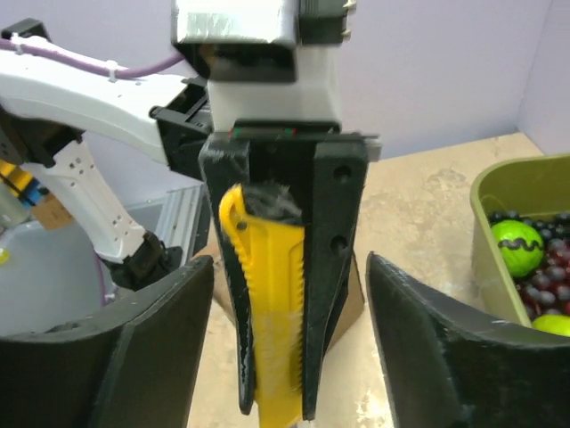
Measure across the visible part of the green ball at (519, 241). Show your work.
Real span ~ 7.0 cm
Edge pixels: (510, 220), (532, 270)
Span in pixels = sqrt((532 - 510)**2 + (270 - 220)**2) = 55 px
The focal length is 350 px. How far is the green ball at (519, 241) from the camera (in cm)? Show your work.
Depth = focal length * real span / span in pixels = 350 * 7.0 / 55 = 44.5 cm
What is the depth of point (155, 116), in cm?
26.2
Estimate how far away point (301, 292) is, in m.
0.151
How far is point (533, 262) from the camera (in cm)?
44.9
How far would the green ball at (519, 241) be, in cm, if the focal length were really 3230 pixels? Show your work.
Depth = focal length * real span / span in pixels = 3230 * 7.0 / 55 = 411.1 cm
